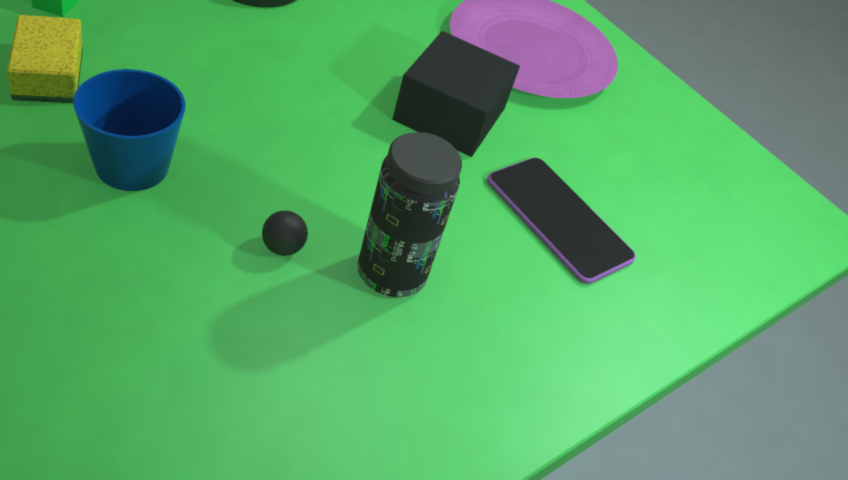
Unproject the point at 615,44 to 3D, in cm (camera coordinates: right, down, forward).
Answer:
(24.7, -25.2, 114.3)

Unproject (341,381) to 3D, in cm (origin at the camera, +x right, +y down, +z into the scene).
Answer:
(-6.6, 11.3, 70.9)

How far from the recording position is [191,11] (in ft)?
3.265

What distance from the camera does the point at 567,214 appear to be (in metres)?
0.890

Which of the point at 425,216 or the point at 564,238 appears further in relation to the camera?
the point at 564,238

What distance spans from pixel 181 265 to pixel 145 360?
3.92 inches

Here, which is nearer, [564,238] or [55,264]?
[55,264]

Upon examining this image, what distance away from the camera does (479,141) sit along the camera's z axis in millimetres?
928

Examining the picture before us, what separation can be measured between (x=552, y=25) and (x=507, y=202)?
345 millimetres

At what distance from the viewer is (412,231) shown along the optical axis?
71.1cm

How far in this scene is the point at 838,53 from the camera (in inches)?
100.67

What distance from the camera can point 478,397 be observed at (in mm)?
727

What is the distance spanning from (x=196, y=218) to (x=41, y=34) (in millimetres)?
254

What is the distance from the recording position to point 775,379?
5.421 feet

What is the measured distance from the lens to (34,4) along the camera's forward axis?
93.7 cm

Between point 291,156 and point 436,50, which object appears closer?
point 291,156

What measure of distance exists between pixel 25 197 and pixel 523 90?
53.1cm
